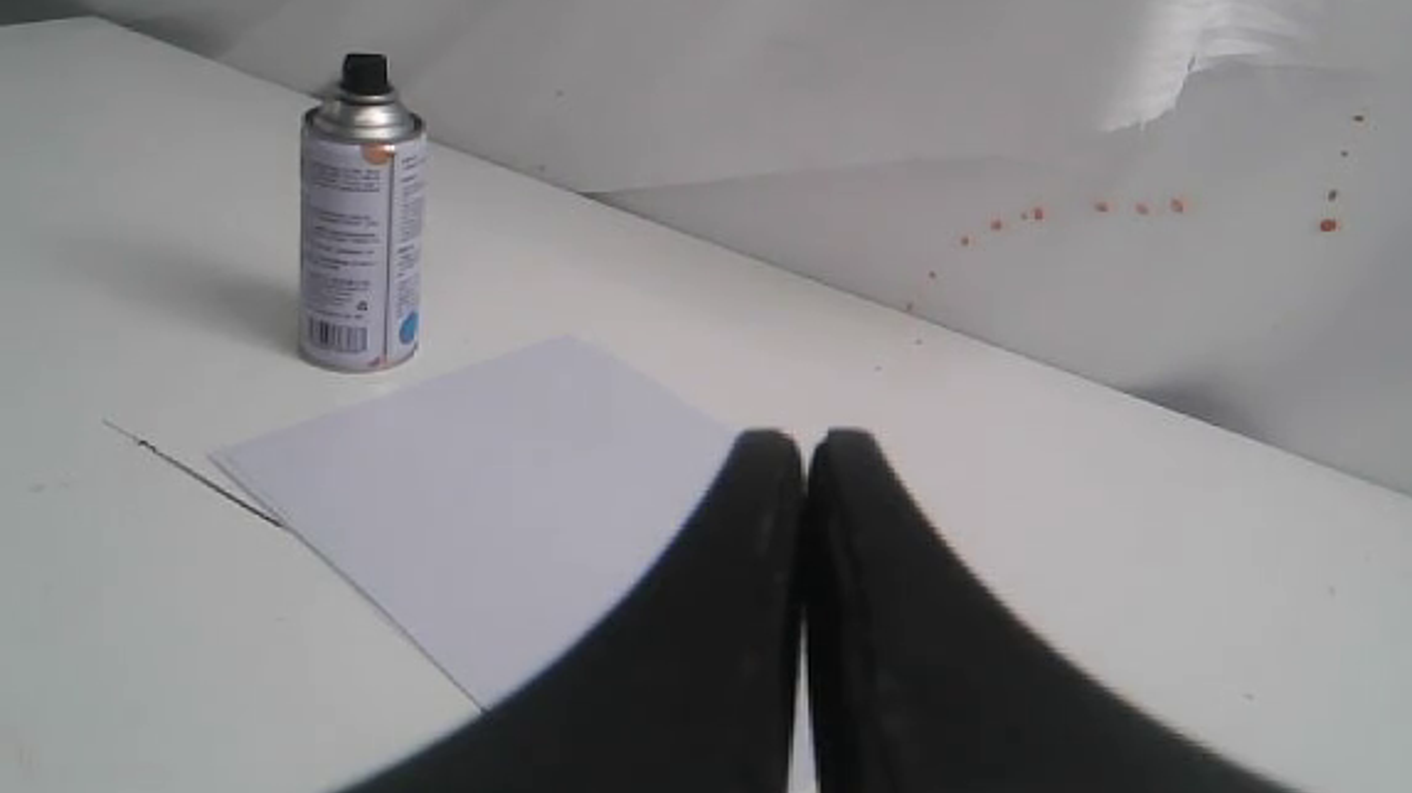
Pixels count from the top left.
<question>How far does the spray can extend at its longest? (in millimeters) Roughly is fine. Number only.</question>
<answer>163</answer>
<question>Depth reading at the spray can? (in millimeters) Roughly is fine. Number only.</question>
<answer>578</answer>
